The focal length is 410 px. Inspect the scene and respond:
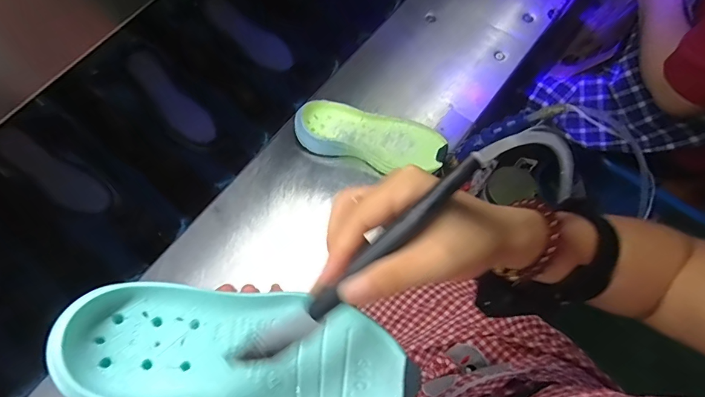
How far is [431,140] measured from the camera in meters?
0.61

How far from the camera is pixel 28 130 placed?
0.64 metres

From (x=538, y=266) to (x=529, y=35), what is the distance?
621 mm

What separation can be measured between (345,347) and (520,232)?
0.14 meters

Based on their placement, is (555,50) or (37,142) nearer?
(37,142)

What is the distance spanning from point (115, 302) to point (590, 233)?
11.79 inches

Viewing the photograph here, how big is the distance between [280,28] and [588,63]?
620 millimetres

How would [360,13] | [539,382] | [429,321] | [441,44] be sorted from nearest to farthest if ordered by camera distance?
[539,382]
[429,321]
[441,44]
[360,13]

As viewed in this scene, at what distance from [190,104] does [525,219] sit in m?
0.60

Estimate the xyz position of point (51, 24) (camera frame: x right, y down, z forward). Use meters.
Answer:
(-0.449, -0.259, 0.612)

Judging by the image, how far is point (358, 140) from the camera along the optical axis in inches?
24.81

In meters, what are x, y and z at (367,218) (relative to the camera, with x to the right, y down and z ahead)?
(0.008, 0.010, 0.215)

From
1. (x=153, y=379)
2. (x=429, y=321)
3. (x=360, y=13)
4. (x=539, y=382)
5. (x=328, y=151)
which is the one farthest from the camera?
(x=360, y=13)

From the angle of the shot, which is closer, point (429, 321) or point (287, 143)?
point (429, 321)

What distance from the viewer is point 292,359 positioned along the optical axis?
0.27 m

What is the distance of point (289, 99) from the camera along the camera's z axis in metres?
0.78

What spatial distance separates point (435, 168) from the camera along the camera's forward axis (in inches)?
23.52

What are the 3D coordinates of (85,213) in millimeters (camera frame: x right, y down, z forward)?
(-410, 24, 632)

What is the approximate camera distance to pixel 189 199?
0.84 metres

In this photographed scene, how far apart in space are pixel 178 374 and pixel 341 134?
42.0 cm

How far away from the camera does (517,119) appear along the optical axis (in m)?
0.51

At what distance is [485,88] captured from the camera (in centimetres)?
69.6
